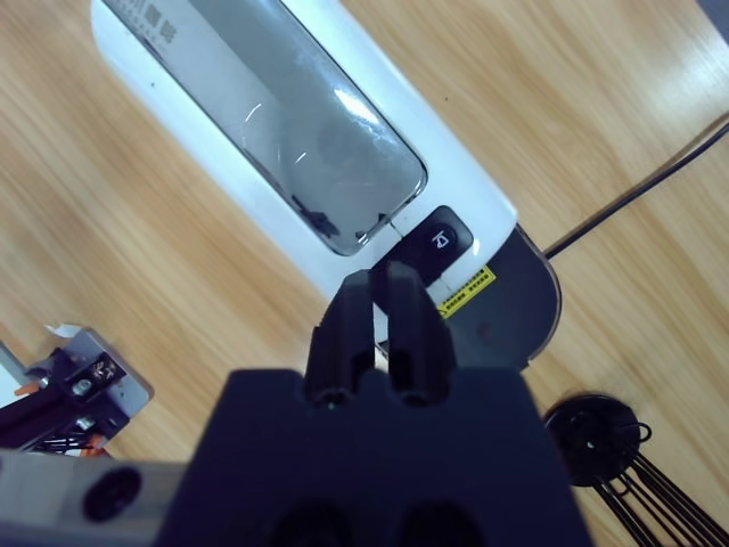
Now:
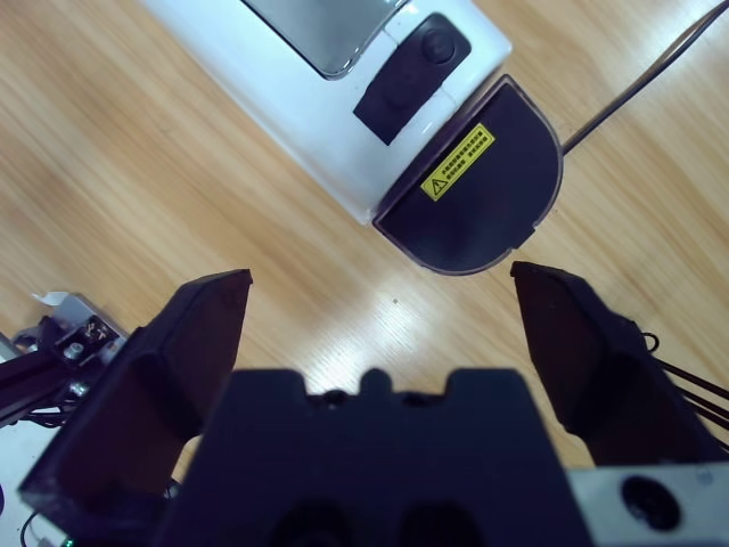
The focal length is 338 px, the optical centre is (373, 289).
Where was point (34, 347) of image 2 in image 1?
[45, 380]
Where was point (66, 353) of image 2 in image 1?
[75, 390]
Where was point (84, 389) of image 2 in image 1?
[90, 423]
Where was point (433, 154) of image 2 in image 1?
hidden
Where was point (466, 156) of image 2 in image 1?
[467, 290]
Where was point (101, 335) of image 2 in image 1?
[109, 374]
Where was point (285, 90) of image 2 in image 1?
[295, 249]
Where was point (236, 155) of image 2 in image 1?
hidden
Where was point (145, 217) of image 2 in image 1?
[159, 263]
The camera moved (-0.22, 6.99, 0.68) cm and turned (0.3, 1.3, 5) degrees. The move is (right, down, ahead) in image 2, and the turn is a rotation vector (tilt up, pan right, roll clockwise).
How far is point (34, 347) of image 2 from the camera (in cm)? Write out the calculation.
Same point in image 1: (45, 380)
Lens distortion: too large to triangulate
Estimated depth ≈ 33.7 cm
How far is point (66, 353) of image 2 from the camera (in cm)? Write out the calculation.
Same point in image 1: (75, 390)
Lens distortion: small
Corrected for the turn = (75, 390) rotated by (-0.3, -1.3, -5) degrees = (71, 421)
Disparity in y = 421 - 353 = 68 px
Pixels from centre = 421 - 289 = 132 px
Depth = (focal length · move down - pixels from centre · move ahead) / disparity = (338 · 6.99 - 132 · 0.68) / 68 = (2362.62 - 89.76) / 68 = 2272.86 / 68 = 33.4 cm
